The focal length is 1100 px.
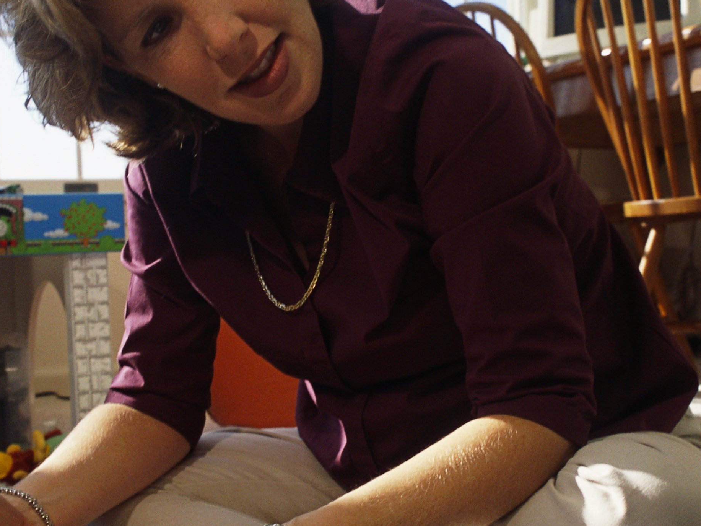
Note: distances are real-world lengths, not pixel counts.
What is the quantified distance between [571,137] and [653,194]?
0.85 metres

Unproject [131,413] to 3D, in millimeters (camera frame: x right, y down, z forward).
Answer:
(-230, 158, 1136)

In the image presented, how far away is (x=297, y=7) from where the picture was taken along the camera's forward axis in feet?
3.27

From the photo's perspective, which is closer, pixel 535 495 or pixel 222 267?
pixel 535 495

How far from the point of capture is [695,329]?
265cm

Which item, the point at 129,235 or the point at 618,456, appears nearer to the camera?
the point at 618,456

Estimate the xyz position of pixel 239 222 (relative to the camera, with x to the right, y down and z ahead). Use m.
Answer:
(-0.11, -0.04, 1.11)

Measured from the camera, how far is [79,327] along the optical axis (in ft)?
7.04

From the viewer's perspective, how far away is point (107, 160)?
3357mm

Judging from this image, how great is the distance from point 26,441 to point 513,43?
6.80ft

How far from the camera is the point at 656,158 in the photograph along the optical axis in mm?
2950

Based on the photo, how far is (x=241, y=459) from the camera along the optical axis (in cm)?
117

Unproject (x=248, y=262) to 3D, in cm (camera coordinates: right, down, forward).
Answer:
(-10, 0, 112)

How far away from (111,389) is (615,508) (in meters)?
0.56

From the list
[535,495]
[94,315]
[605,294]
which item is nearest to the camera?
[535,495]

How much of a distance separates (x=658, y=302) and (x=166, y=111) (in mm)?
2052

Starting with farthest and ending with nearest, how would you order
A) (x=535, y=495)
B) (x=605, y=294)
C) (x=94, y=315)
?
1. (x=94, y=315)
2. (x=605, y=294)
3. (x=535, y=495)

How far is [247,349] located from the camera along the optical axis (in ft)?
6.48

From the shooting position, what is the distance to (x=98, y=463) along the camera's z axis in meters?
1.07

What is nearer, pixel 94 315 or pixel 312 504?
pixel 312 504

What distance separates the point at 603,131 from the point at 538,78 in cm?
56

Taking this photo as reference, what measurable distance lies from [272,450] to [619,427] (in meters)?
0.38

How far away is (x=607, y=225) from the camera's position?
1106 millimetres
